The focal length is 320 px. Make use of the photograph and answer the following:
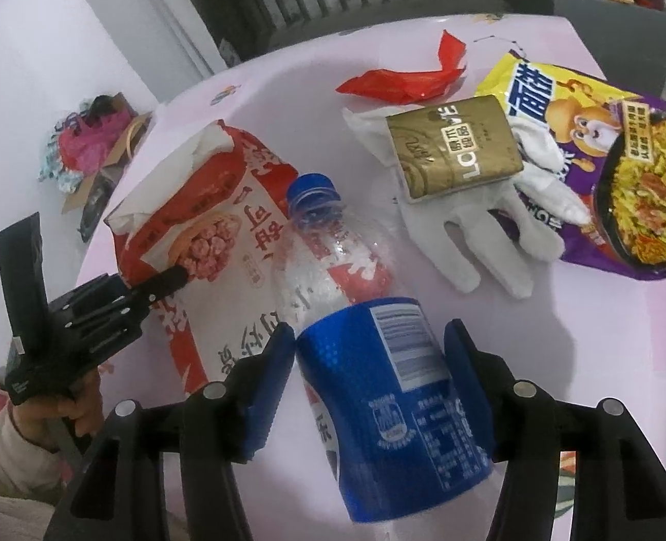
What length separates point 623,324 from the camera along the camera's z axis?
4.49 inches

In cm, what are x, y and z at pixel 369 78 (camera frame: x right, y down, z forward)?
(2.9, -17.5, 24.6)

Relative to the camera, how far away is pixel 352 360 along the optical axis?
99 millimetres

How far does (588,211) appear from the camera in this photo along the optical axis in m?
0.129

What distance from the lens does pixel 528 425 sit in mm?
57

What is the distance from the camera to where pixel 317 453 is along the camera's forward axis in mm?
151

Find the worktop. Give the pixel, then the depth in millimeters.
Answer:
(594, 335), 121 millimeters

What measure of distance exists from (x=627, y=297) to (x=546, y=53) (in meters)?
0.268

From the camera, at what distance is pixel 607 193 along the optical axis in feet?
0.420

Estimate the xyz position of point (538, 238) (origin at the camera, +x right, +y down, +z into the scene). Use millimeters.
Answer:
(105, -16, 136)

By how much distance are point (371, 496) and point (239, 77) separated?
1.697 ft

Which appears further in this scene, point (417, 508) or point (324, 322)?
point (324, 322)

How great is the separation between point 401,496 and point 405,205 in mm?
151

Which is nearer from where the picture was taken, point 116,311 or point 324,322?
point 324,322

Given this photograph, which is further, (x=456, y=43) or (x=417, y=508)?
(x=456, y=43)

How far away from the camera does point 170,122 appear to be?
44.1 centimetres

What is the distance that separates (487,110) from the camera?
0.144 m

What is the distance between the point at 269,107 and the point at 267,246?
0.199 m
